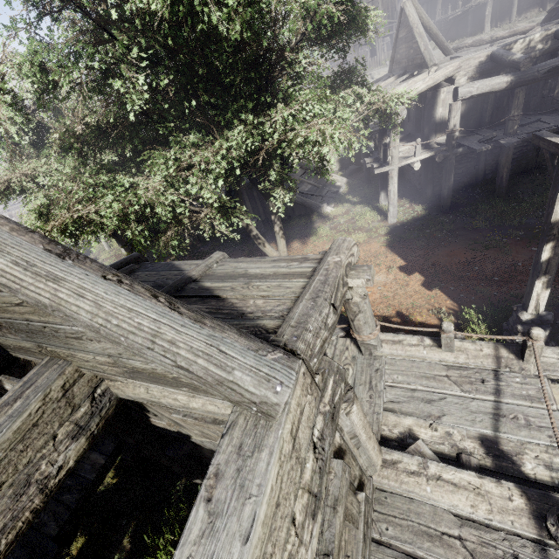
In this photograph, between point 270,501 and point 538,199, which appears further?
point 538,199

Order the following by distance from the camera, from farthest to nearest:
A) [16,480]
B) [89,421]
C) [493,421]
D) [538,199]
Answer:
[538,199] > [493,421] > [89,421] > [16,480]

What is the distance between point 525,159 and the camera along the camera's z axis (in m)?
13.9

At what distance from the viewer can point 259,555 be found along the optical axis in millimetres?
1379

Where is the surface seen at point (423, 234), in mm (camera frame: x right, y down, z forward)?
(6446, -2018, 12539)

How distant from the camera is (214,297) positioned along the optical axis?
11.6 feet

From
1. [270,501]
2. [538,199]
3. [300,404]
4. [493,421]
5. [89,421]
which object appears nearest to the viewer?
[270,501]

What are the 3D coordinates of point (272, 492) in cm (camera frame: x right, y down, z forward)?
(-4, 115, 152)

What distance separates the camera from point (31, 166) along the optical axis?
1007 centimetres

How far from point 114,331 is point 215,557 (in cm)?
128

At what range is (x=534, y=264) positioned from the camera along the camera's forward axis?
5746 mm

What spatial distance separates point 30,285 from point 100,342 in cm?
70

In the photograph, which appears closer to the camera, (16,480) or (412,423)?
(16,480)

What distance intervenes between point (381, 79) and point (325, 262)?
74.2 ft

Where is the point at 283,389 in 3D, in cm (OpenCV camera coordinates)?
(2, 66, 167)

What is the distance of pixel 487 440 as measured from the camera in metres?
3.99

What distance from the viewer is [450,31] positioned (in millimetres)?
30984

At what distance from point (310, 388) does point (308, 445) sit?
0.37 metres

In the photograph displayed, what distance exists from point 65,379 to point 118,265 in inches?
125

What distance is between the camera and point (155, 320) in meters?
1.70

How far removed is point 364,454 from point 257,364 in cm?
246

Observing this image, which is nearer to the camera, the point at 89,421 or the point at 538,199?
the point at 89,421

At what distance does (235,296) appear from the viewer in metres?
3.38
